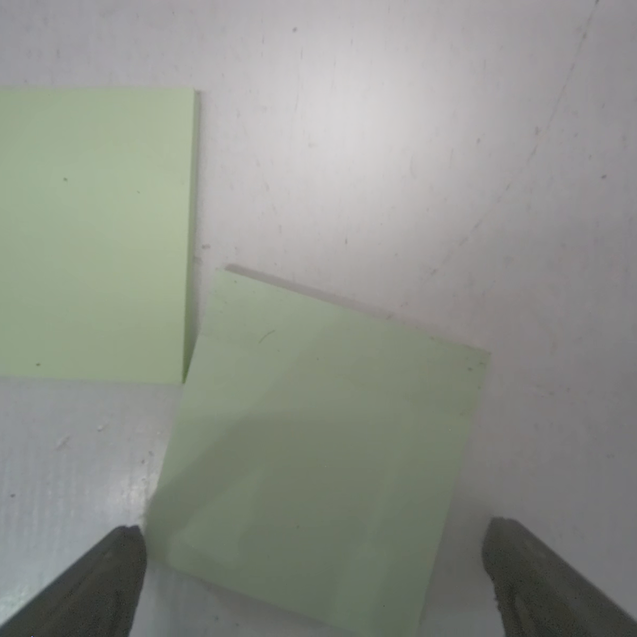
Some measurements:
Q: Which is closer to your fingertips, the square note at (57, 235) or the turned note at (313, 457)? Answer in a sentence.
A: Measured against the square note at (57, 235) and the turned note at (313, 457), the gripper tips sit closer to the turned note.
